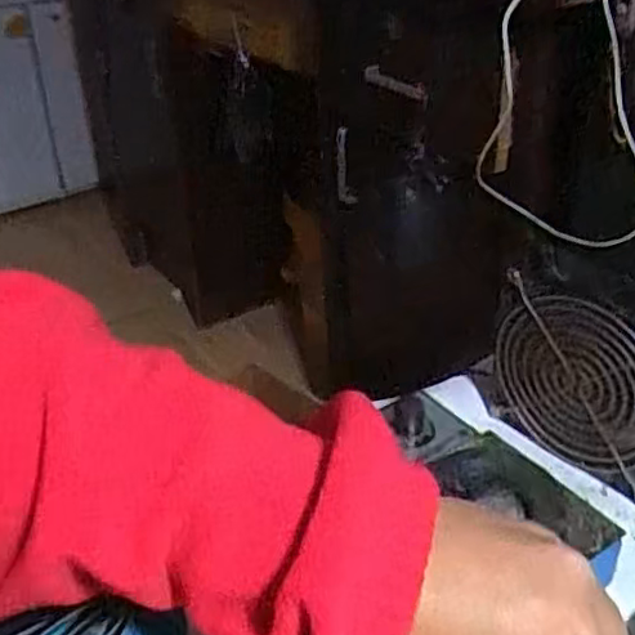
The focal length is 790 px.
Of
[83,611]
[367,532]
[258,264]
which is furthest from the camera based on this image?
[258,264]

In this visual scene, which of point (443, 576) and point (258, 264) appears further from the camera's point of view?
point (258, 264)

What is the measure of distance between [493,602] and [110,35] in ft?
4.269

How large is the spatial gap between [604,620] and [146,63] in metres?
1.210

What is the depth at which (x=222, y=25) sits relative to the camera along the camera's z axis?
43.18 inches

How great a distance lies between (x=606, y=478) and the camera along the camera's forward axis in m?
0.483

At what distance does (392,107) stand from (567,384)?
0.432m

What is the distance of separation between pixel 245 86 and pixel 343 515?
0.975 m

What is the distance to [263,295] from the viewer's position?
1.365 m

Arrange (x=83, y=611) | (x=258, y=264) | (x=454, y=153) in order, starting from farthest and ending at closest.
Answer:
1. (x=258, y=264)
2. (x=454, y=153)
3. (x=83, y=611)

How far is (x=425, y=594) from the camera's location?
10.86 inches

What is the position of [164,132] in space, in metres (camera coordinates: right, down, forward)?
(-0.262, -0.317, 1.341)

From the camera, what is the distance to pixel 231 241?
133.2 cm

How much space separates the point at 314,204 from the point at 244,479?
962 mm

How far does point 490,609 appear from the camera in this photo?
272mm

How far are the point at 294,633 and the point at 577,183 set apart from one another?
0.486m

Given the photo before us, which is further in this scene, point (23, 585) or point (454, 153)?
point (454, 153)

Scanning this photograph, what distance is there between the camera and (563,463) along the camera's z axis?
0.499m

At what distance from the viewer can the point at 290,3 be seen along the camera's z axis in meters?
0.943

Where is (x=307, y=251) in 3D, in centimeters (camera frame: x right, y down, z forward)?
(-1.6, -10.5, 126.3)

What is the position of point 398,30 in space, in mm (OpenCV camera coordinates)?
(83, -292, 790)

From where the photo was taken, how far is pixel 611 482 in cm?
48.2

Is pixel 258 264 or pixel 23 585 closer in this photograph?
pixel 23 585
